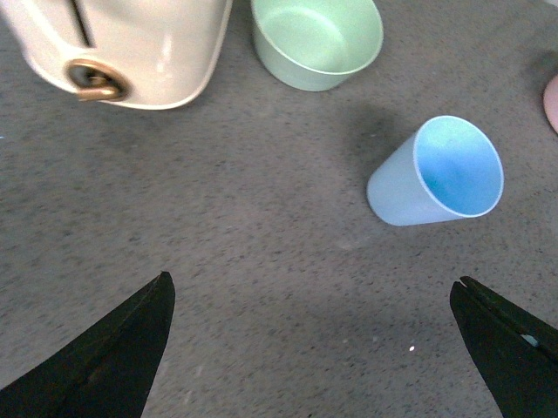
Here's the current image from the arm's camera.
What's the distance between the point at <282, 396> and the point at <302, 309>?
(A) 3.8 inches (B) 2.5 inches
Answer:
B
Does the point at <384, 144> or the point at <231, 166> sit farther from the camera?
(A) the point at <231, 166> (B) the point at <384, 144>
Answer:
B
When you look at this photo, can you tell me which of the two, the point at <49, 246> or the point at <299, 246>, is positioned farther away from the camera that took it?
(A) the point at <49, 246> (B) the point at <299, 246>
Answer:
B
